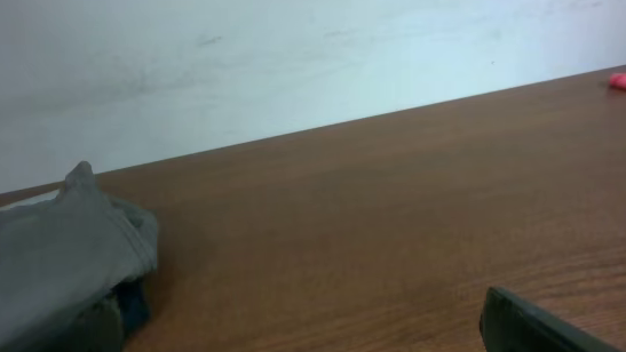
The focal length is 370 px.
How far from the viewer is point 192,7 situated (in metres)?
0.517

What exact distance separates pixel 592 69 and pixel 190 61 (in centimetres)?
68.7

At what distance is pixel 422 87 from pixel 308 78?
7.72 inches

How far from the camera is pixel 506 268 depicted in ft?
1.031

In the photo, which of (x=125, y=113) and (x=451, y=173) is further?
(x=125, y=113)

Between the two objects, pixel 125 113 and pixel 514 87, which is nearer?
pixel 125 113

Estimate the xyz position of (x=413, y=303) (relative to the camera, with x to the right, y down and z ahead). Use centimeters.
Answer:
(8.0, 10.2, 29.6)

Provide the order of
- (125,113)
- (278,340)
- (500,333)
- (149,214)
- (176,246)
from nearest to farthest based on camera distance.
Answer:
1. (500,333)
2. (278,340)
3. (149,214)
4. (176,246)
5. (125,113)

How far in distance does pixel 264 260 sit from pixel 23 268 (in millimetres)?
198

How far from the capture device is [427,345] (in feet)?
0.866

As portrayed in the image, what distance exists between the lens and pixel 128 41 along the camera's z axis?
523 millimetres

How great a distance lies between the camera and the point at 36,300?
0.868ft

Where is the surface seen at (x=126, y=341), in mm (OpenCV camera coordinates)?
(-156, 138, 304)

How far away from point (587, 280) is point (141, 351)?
35.7 centimetres

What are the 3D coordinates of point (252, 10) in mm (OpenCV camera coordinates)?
(-88, -238, 532)

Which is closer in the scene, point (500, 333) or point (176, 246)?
point (500, 333)

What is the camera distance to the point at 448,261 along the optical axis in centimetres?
33.0

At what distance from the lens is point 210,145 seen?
0.617 meters

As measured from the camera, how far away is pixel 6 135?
0.552m

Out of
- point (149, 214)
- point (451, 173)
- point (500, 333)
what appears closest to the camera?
point (500, 333)

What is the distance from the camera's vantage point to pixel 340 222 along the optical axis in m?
0.401

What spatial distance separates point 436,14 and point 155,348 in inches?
22.69

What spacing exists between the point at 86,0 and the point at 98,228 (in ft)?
1.137
